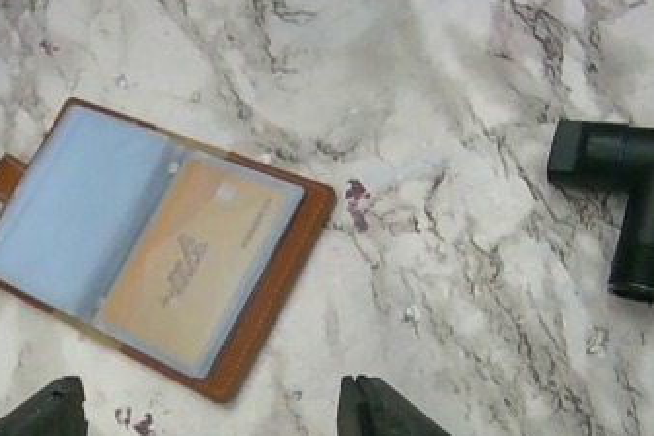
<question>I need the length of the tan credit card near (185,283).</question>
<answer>Approx. 9.3 cm</answer>
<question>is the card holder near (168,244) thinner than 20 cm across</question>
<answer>Yes</answer>
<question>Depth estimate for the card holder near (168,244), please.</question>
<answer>Approx. 34.2 cm</answer>
